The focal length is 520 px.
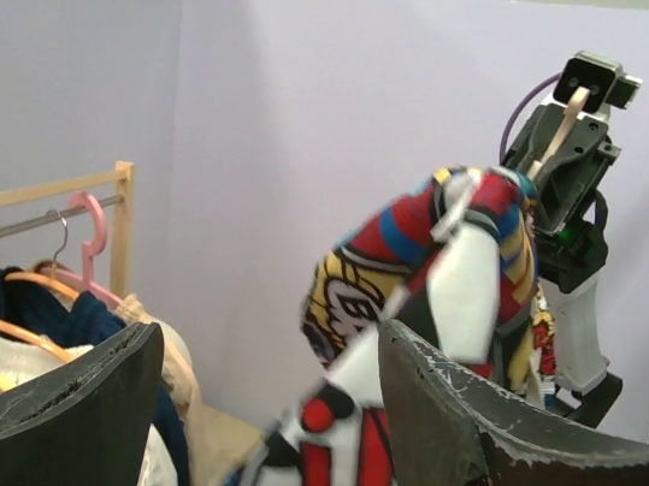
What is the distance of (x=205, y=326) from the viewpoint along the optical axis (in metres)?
1.221

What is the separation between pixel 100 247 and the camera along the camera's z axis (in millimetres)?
593

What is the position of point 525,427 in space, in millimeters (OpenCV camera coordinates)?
(28, 26, 74)

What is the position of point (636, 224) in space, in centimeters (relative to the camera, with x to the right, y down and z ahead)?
(51.3, -3.1, 87.7)

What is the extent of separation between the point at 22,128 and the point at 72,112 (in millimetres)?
102

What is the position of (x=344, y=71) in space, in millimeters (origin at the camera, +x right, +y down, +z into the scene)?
(37, -327, 992)

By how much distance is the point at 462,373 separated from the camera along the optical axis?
103mm

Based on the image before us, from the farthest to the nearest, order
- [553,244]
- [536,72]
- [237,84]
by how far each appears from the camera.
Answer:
[237,84]
[536,72]
[553,244]

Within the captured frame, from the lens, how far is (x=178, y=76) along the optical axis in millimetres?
1116

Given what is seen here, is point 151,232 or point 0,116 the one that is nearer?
point 0,116

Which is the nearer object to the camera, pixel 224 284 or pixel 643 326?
pixel 643 326

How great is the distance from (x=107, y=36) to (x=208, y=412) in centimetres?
80.9

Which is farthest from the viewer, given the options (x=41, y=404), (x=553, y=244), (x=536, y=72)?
(x=536, y=72)

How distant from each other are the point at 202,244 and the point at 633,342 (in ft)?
2.853

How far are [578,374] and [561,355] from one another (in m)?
0.034

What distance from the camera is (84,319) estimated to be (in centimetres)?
52.1

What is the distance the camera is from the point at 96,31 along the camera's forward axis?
0.870 metres

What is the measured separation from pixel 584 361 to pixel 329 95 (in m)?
0.650

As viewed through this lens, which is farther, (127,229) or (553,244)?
(127,229)

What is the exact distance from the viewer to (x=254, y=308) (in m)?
1.155

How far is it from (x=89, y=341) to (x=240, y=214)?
2.084ft

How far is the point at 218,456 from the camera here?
1035mm

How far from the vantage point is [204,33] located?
1078mm
